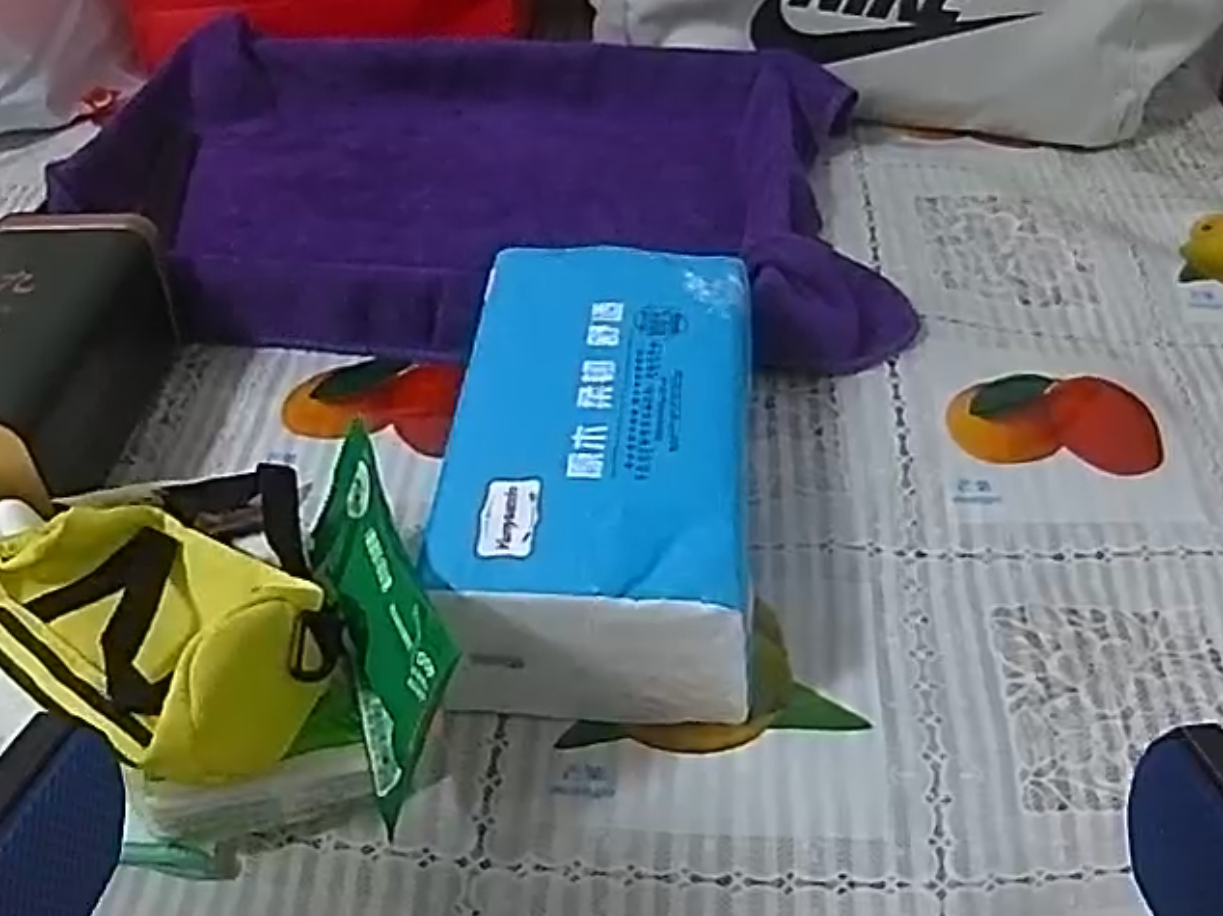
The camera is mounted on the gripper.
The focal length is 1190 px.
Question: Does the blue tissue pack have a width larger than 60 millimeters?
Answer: Yep

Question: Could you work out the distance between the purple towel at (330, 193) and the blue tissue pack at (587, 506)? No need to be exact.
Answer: Roughly 290 millimeters

